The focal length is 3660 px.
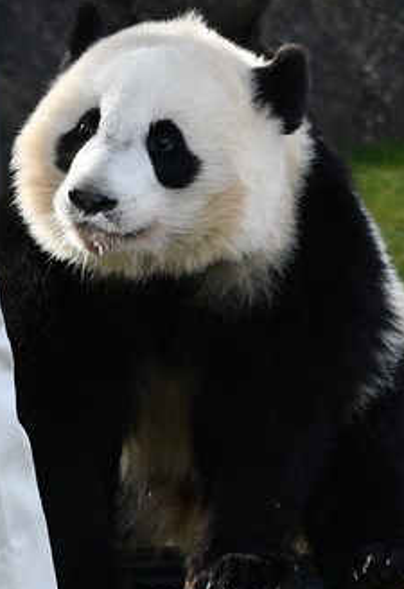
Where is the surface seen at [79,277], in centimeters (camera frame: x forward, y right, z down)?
(683, -23, -3)

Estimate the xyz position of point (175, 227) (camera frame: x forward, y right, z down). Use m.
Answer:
(6.82, -0.05, -0.13)

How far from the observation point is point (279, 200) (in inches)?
277

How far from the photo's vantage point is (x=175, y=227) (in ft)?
22.4

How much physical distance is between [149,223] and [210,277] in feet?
1.09

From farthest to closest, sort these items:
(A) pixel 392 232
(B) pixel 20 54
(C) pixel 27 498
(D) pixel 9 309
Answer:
(B) pixel 20 54 → (A) pixel 392 232 → (D) pixel 9 309 → (C) pixel 27 498

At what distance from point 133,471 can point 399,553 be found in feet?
2.54

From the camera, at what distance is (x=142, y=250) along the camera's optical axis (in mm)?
6718

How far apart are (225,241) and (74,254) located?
36cm

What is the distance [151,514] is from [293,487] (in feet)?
3.20

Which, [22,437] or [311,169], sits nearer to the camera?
[22,437]

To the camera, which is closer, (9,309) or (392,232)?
(9,309)

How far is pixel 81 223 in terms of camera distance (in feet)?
21.2

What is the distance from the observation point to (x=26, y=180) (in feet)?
23.0

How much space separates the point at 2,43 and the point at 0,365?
1458cm

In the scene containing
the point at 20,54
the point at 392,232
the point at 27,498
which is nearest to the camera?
the point at 27,498

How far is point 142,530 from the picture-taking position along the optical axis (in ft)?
25.9

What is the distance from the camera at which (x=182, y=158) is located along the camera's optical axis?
6.82m

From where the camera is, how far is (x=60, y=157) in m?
6.93

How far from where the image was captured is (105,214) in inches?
254

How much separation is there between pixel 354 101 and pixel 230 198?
13046 mm

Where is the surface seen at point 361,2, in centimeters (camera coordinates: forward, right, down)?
(2002, 87, -160)

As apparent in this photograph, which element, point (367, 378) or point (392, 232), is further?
point (392, 232)
